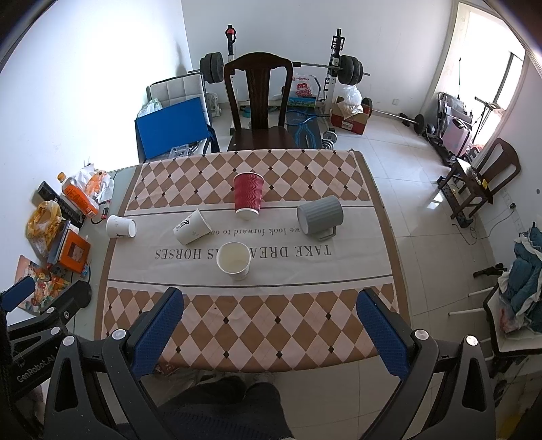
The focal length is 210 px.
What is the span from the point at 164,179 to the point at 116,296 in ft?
1.43

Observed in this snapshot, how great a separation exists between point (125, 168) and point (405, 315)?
3.757 ft

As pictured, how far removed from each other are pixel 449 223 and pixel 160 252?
85.16 inches

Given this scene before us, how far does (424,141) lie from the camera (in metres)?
2.04

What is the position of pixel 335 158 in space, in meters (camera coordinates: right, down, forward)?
(0.243, -0.264, 0.712)

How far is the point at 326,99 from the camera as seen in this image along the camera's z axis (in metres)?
1.90

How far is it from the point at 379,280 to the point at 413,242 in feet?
3.76

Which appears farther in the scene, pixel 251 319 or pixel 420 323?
pixel 420 323

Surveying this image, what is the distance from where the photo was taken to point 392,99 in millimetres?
1988

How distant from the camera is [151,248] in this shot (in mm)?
544

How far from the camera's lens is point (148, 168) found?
27.82 inches

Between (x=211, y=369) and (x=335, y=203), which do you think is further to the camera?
(x=335, y=203)

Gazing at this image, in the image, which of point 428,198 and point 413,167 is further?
point 413,167

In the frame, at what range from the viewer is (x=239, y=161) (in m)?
0.70

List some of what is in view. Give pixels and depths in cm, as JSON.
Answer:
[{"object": "white paper cup", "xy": [234, 261], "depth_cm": 49.4}, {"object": "red ribbed cup", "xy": [248, 194], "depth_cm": 54.5}, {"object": "grey mug", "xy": [320, 215], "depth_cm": 50.5}]

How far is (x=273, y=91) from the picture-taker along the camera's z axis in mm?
1941

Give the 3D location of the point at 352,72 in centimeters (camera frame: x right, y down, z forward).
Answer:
(76.7, -144.5, 140.3)

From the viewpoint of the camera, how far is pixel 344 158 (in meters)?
0.71
